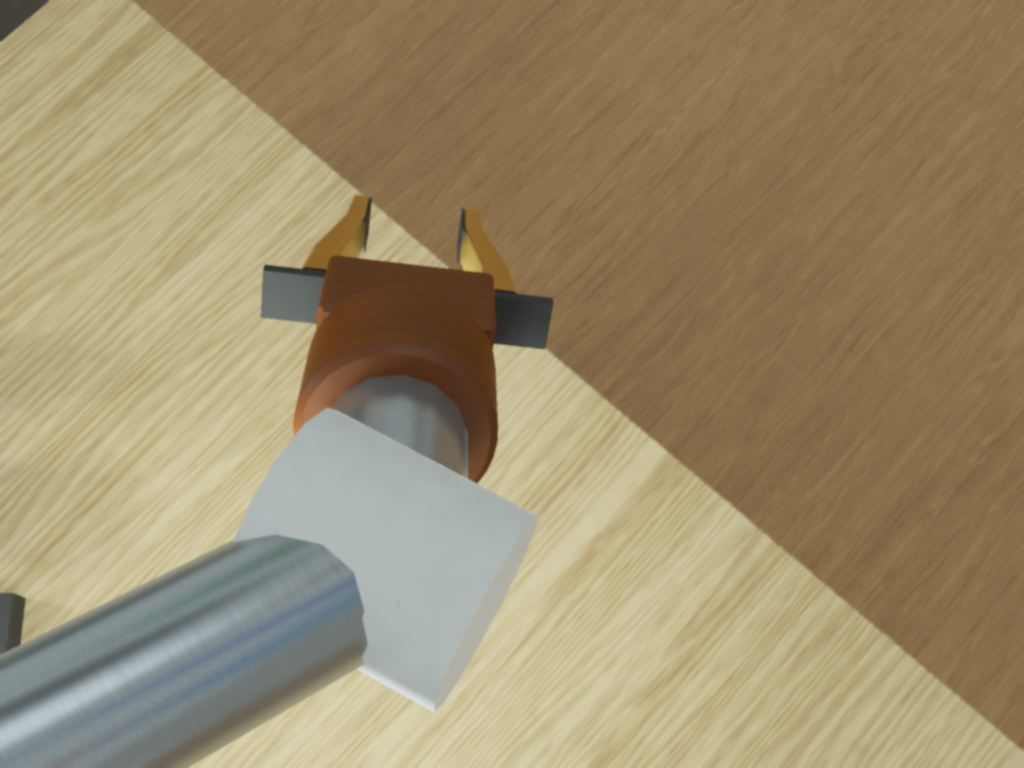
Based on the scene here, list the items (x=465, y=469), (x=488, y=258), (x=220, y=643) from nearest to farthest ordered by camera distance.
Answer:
(x=220, y=643)
(x=465, y=469)
(x=488, y=258)

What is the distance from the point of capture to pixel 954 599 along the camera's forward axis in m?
1.561

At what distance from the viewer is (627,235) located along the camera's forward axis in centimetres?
172.0

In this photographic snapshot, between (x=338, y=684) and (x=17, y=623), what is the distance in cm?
21.8

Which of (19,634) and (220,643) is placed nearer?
(220,643)

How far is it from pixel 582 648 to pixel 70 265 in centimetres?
46.8

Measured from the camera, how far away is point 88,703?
0.321 m

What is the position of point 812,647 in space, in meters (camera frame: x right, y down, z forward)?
(0.201, 0.176, 0.835)

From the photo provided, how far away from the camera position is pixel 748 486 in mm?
1608

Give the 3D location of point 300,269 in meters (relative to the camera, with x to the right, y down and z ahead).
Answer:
(-0.091, -0.049, 0.536)

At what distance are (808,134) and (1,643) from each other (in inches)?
52.01

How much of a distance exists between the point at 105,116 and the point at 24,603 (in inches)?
14.79

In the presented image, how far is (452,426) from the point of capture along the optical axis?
43.2 centimetres

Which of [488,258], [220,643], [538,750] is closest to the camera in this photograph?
[220,643]

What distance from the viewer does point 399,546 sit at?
36.0 cm

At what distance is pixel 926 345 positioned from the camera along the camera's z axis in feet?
5.467

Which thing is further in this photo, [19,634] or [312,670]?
[19,634]

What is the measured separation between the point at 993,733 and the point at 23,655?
678 millimetres

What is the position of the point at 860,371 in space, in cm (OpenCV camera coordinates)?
(46.2, -1.7, 165.6)

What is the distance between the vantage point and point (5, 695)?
12.51 inches

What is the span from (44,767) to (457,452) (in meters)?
0.164

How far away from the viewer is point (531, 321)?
54.7cm
